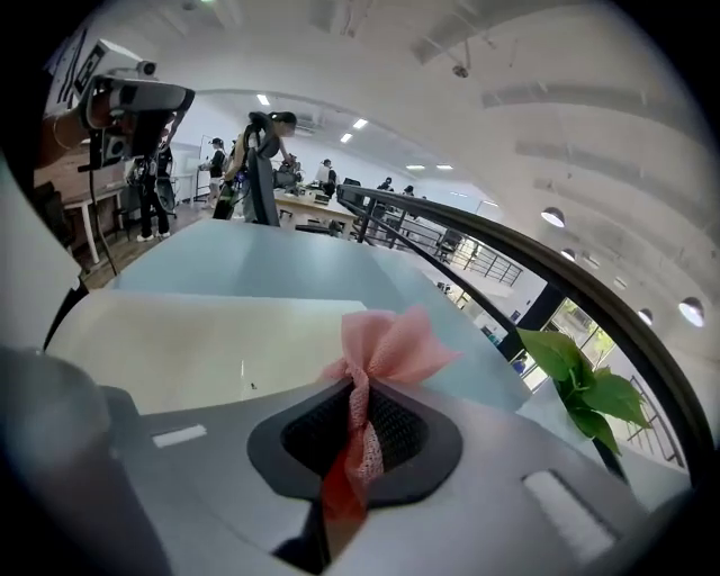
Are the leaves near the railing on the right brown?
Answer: No, the leaves near the railing are green.
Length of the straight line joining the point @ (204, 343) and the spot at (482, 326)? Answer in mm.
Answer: 9955 millimeters
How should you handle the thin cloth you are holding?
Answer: Keep a gentle but steady grip and move slowly so the thin fabric doesn't snag or tear.
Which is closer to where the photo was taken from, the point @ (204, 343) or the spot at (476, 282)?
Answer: the point @ (204, 343)
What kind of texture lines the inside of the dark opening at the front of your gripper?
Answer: A fine dotted or mesh-like texture
